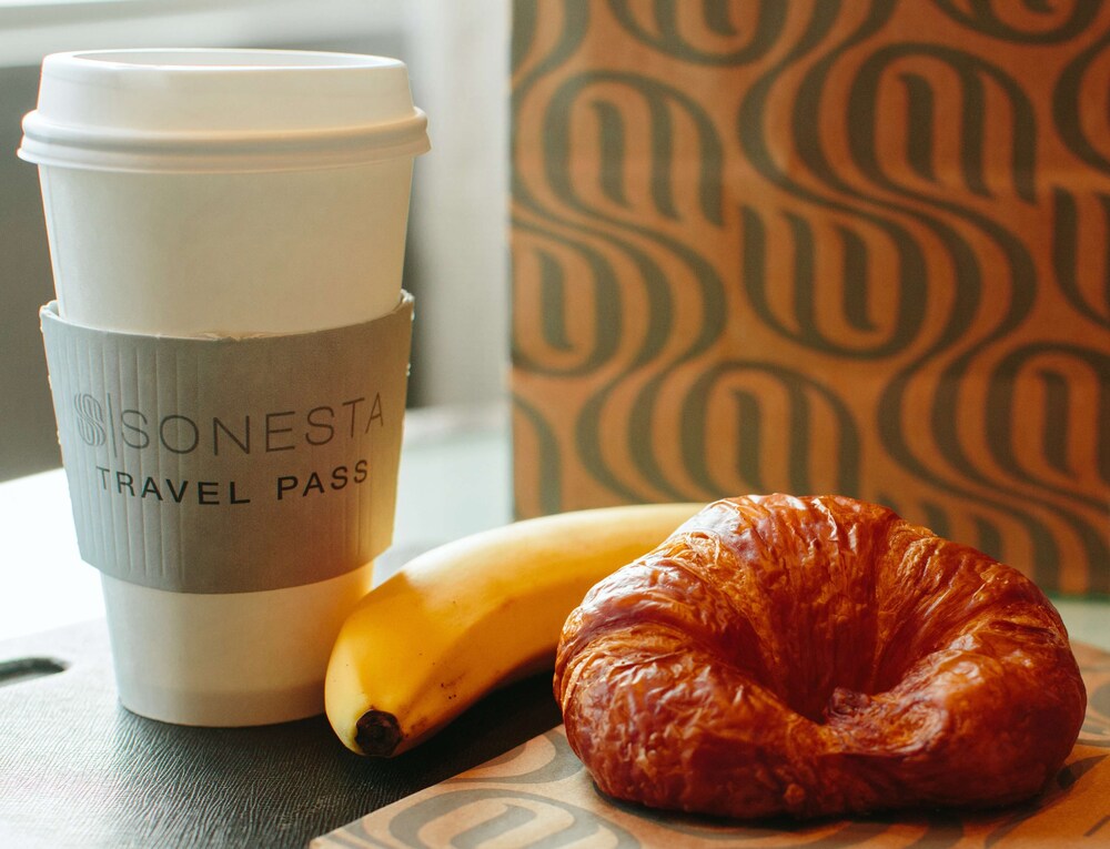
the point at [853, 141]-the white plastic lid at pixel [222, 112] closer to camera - The white plastic lid at pixel [222, 112].
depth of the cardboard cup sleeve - 45.5 cm.
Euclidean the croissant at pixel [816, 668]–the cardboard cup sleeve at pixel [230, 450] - 13.9 cm.
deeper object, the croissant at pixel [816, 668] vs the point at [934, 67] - The point at [934, 67].
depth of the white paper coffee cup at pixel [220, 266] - 44.4 cm.
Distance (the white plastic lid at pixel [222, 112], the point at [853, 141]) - 23.5 cm.
